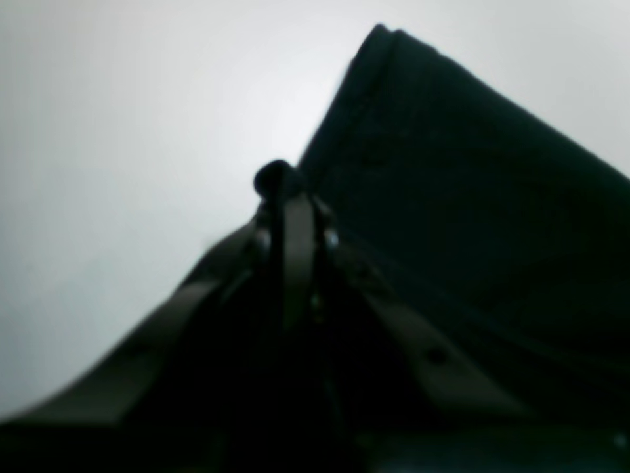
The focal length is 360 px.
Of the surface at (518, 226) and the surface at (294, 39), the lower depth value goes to the surface at (294, 39).
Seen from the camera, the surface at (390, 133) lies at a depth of 15.8 cm.
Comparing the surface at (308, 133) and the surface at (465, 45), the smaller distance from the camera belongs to the surface at (308, 133).
